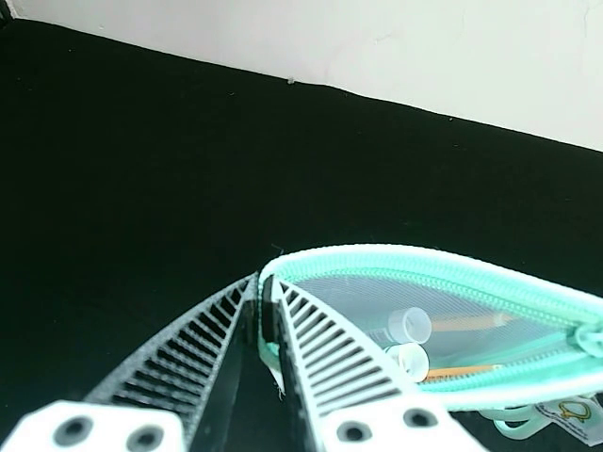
depth of the spot at [329, 99]
(Unit: centimeters)
49.3
Which is closer: the spot at [161, 434], the spot at [243, 125]?
spot at [161, 434]
What's the spatial distance between the spot at [329, 99] and the spot at [271, 149] in centimeters?
10.0
Is the spot at [271, 149] nearer than 20 centimetres to the camera or not?
no
